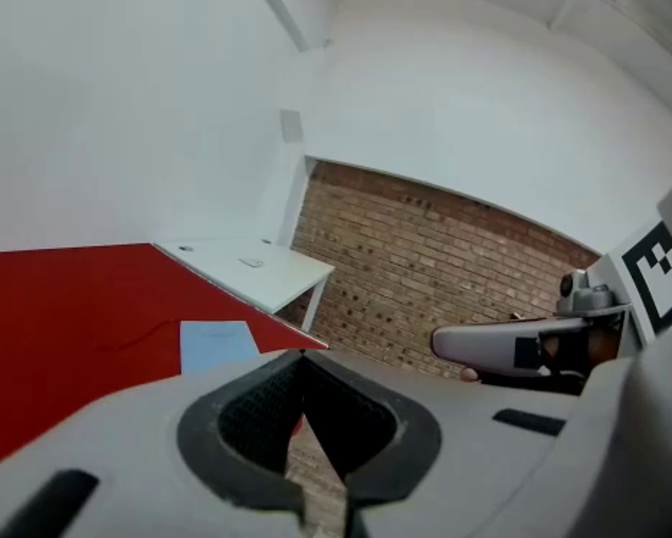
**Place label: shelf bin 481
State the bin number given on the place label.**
The bin number is 481.

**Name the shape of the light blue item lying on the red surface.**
Roughly rectangular

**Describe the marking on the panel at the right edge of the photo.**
It has a black and white pattern of squares inside a black border.

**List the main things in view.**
A red surface with a light blue flat item on it, a white table, a brick wall or floor area, white walls, a robot gripper and another grey device with a black and white marker.

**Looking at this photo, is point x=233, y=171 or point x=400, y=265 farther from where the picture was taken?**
point x=400, y=265

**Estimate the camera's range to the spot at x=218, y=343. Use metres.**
around 0.40 metres

